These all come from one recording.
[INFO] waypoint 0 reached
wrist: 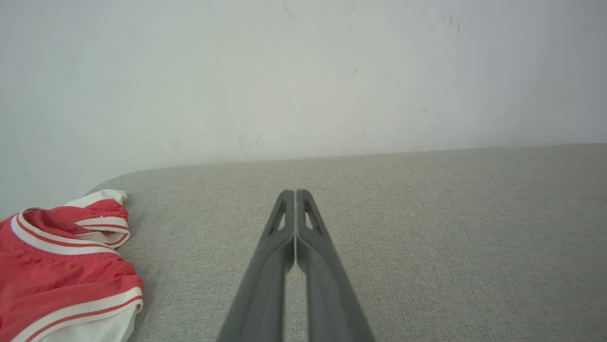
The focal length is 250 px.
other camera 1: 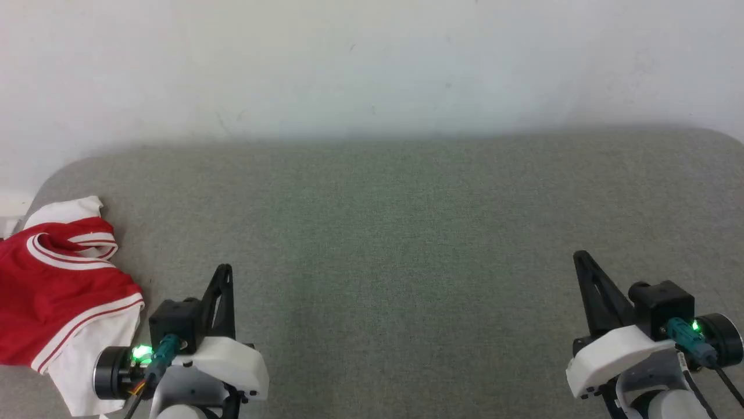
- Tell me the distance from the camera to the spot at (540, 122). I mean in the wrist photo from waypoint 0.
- 56.3cm
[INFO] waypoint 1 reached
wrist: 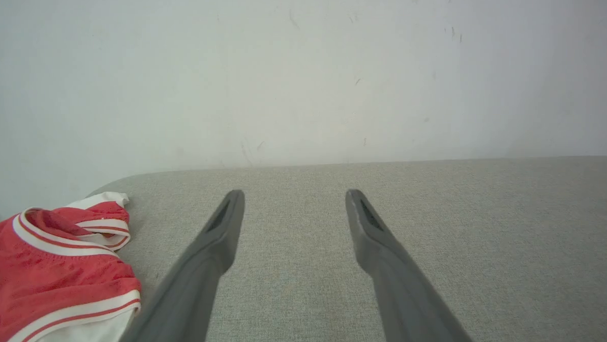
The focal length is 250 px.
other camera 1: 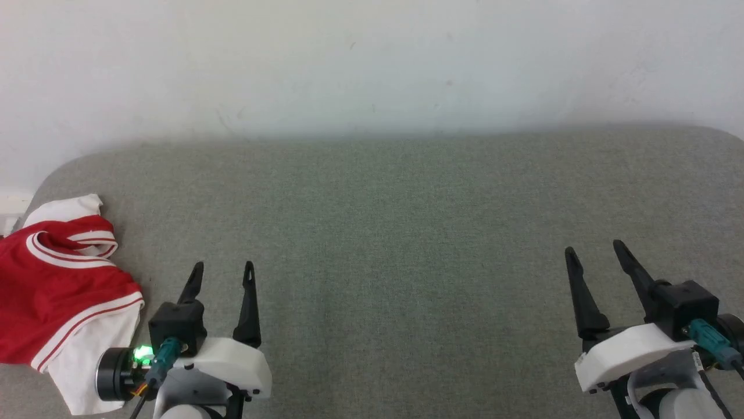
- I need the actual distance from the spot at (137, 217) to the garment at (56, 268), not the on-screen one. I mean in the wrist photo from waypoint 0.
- 11.5cm
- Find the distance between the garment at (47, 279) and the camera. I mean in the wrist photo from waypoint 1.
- 21.9cm
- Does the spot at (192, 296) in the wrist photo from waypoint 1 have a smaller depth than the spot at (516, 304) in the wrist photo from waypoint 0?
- yep
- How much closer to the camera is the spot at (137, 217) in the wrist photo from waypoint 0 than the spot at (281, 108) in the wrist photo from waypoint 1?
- 16.7cm
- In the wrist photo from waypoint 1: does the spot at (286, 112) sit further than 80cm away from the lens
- nope
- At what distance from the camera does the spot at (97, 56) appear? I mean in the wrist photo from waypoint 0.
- 42.6cm
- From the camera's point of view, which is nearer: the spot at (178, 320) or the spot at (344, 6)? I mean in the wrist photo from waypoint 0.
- the spot at (178, 320)
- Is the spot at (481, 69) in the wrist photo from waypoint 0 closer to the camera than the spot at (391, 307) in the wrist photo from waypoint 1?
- nope
